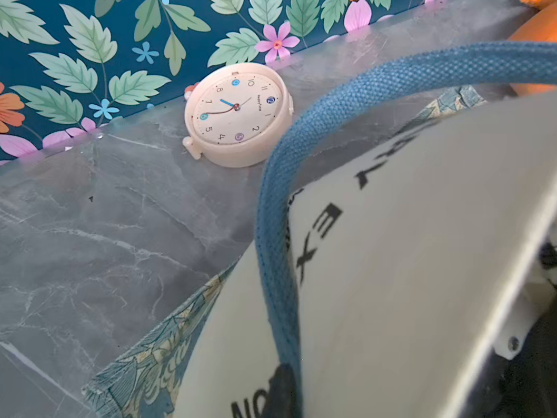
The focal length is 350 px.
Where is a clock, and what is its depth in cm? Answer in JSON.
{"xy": [237, 115], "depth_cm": 41.5}
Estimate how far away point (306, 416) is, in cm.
7.3
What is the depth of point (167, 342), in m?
0.323
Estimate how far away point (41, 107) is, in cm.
45.8
